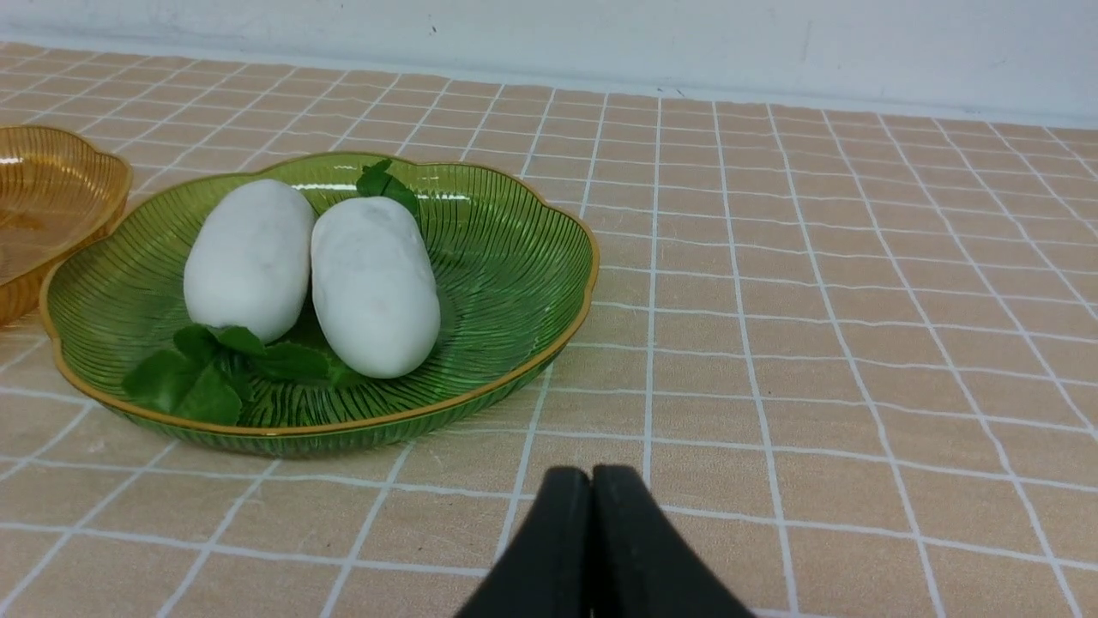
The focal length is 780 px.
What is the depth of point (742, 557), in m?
0.278
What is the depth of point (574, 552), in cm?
8.4
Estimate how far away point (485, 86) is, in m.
0.682
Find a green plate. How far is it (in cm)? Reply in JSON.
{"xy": [512, 250], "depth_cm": 42.5}
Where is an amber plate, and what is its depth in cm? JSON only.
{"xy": [66, 181], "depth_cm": 45.4}
